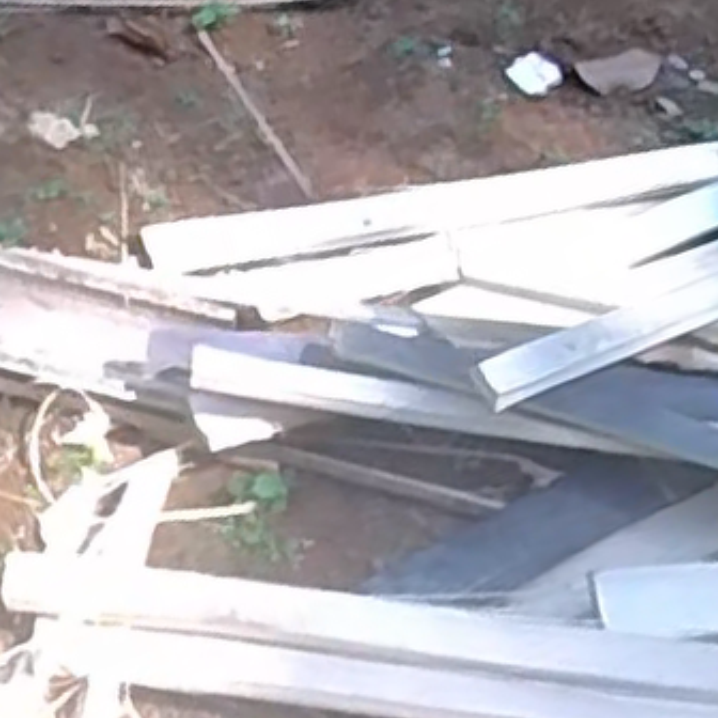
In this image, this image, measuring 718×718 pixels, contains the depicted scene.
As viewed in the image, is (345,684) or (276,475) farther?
(276,475)

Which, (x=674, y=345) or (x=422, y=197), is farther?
(x=422, y=197)

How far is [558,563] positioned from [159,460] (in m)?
0.245

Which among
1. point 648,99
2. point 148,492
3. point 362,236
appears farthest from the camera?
point 648,99

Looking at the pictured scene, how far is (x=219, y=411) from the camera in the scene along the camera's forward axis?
2.636ft

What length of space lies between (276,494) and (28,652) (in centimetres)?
19.2

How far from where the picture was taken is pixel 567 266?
1002 mm

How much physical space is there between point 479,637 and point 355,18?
2.059ft

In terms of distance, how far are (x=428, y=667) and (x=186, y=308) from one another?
0.946 ft

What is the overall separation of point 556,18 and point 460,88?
0.152m

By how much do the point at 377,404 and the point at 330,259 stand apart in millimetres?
176

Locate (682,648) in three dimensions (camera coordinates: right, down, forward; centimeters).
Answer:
(16.7, 15.0, 73.3)

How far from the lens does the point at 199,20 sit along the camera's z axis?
1121 millimetres

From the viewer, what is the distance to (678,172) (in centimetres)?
105.3

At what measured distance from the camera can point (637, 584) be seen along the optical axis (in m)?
0.773

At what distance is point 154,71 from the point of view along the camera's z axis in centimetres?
107.6

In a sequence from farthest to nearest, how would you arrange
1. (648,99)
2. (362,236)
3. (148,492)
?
(648,99) > (362,236) > (148,492)

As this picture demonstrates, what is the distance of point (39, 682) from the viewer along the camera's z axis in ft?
2.312

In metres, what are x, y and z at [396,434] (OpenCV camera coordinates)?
(0.022, 0.047, 0.847)

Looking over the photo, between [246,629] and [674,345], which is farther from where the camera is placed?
[674,345]

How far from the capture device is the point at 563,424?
79.8 cm

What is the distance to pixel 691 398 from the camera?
0.831 meters

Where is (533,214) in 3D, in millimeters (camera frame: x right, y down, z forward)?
(131, -111, 1019)
